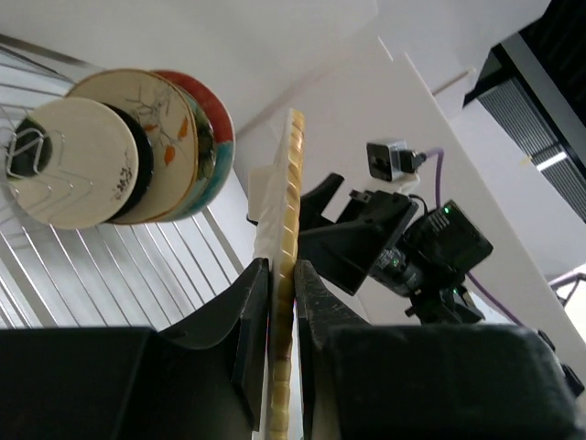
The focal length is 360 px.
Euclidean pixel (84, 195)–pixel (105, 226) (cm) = 11.2
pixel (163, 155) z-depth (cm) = 46.3
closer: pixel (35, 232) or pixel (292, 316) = pixel (292, 316)
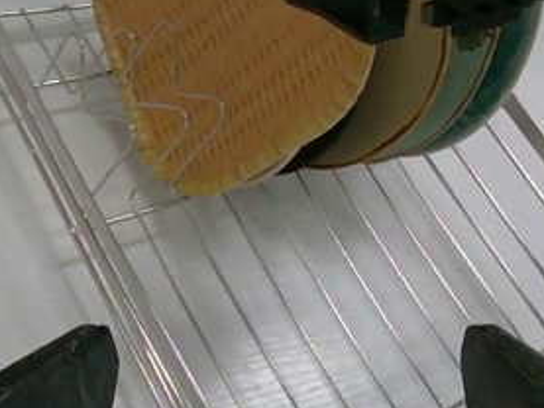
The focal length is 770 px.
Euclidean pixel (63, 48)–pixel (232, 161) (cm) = 18.2
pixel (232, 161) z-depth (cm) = 44.8
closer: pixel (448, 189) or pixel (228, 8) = pixel (228, 8)
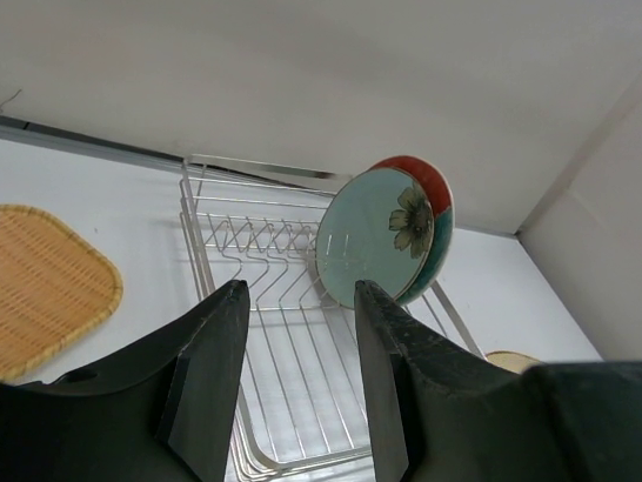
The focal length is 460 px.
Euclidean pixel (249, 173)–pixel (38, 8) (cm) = 37.3
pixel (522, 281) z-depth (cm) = 93.0
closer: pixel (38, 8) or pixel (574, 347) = pixel (38, 8)
